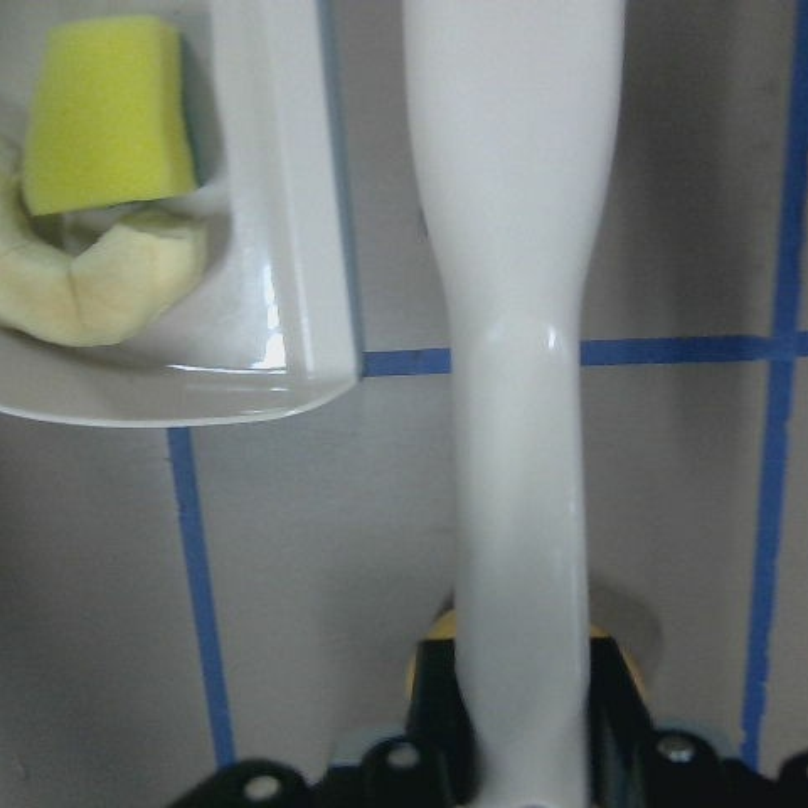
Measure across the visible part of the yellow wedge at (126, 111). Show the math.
Physical size ~ 5.1 cm
Endpoints: (30, 122), (182, 105)
Size in pixels = sqrt((182 - 30)**2 + (122 - 105)**2) = 153 px
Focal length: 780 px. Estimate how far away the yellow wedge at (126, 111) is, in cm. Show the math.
Distance from the camera = focal length * physical size / size in pixels = 780 * 5.1 / 153 = 26.0 cm
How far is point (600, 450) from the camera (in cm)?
31.3
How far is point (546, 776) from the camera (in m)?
0.135
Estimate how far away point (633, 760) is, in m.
0.115
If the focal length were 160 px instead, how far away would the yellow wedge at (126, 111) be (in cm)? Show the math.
Distance from the camera = focal length * physical size / size in pixels = 160 * 5.1 / 153 = 5.3 cm
